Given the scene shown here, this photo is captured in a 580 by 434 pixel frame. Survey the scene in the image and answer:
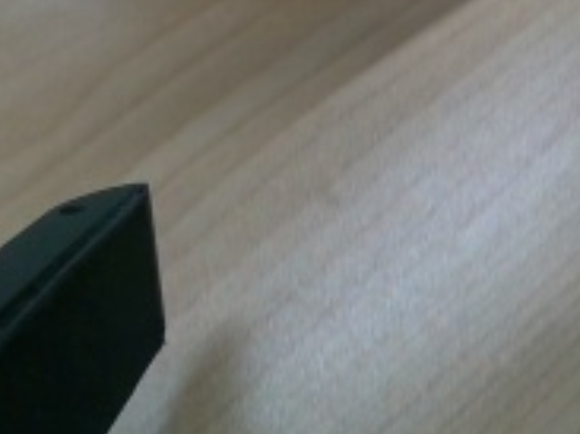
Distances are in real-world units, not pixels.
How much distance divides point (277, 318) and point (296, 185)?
0.085 ft

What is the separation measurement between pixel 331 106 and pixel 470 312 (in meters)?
0.051

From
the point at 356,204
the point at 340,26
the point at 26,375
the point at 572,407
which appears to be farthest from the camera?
the point at 340,26

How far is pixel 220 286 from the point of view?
0.125 m

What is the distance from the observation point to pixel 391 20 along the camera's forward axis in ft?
0.481

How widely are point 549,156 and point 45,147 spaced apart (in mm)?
99

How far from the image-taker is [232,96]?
0.143 m

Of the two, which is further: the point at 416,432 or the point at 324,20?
the point at 324,20

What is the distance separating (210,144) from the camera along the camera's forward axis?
0.139 metres

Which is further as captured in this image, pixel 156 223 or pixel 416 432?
pixel 156 223

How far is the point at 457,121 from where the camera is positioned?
0.133 metres

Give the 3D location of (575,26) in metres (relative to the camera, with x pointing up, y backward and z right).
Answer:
(0.041, -0.139, 0.062)

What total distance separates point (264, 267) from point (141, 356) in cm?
3.7

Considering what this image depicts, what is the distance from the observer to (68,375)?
0.252 ft

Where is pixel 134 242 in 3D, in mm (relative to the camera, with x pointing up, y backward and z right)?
(-3, -89, -19)

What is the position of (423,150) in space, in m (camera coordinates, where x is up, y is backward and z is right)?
(0.013, -0.131, 0.026)

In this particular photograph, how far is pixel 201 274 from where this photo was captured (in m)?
0.127

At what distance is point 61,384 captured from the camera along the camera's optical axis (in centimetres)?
7.6

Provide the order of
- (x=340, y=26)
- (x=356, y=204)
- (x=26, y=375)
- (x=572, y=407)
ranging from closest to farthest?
(x=26, y=375)
(x=572, y=407)
(x=356, y=204)
(x=340, y=26)

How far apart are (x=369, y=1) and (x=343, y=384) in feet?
0.276

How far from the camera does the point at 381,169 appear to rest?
13.1 centimetres

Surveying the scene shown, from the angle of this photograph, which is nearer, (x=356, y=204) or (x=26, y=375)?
(x=26, y=375)

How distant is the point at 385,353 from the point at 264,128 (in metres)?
0.051
